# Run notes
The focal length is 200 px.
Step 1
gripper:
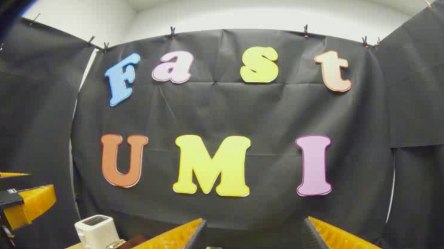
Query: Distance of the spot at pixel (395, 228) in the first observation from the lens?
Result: Around 47.2 centimeters
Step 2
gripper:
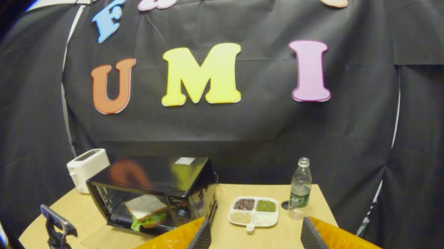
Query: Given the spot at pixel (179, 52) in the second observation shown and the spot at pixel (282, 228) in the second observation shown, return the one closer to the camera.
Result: The spot at pixel (282, 228) in the second observation shown
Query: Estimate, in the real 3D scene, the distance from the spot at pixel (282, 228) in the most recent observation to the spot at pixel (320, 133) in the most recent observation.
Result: Around 46.4 centimeters
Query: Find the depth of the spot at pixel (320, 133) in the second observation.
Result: Around 71.2 centimeters
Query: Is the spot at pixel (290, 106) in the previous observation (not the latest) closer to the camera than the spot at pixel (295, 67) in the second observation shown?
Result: No
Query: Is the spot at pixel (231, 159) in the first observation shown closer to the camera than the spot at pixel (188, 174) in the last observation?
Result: No
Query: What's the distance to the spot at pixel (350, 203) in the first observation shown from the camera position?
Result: Around 65.2 centimeters
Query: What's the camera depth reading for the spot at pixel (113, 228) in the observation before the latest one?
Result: Around 67.9 centimeters
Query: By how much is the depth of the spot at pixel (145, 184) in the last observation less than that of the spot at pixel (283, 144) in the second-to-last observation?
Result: 35.5 centimeters
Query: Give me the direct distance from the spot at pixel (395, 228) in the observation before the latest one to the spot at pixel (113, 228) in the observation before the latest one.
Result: Around 139.0 centimeters
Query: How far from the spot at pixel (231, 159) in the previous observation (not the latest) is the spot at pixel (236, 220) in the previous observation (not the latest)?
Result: Around 31.4 centimeters
